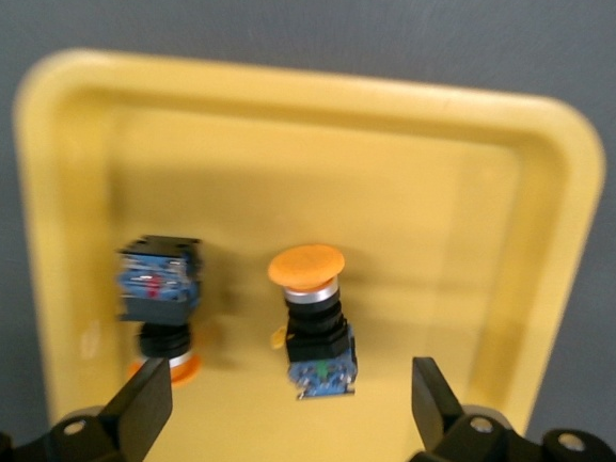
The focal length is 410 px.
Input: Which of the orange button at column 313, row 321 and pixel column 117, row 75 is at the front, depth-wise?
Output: pixel column 117, row 75
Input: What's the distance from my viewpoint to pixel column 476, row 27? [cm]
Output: 19.2
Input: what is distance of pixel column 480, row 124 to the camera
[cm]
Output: 18.0
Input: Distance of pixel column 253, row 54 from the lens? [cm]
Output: 20.2
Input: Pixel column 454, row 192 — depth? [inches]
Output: 8.4
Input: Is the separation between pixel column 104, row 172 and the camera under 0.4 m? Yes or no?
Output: yes
